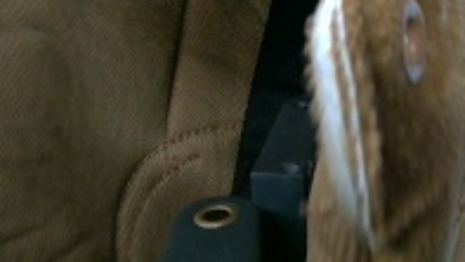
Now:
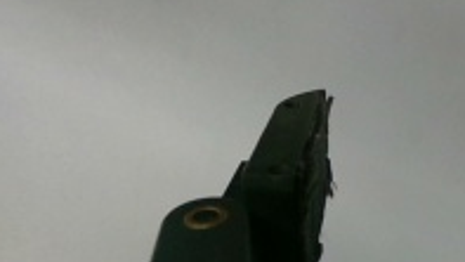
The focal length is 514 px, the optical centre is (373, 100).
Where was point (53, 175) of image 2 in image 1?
out of view
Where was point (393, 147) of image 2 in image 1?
out of view
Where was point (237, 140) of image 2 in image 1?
out of view
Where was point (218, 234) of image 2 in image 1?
on the gripper
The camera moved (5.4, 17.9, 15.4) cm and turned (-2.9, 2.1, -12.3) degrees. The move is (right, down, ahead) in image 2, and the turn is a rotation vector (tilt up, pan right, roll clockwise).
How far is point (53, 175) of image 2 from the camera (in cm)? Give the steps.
In image 1: out of view, so can't triangulate
Estimated depth: about 24.4 cm
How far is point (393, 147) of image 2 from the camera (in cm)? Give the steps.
In image 1: out of view, so can't triangulate
Estimated depth: about 20.9 cm
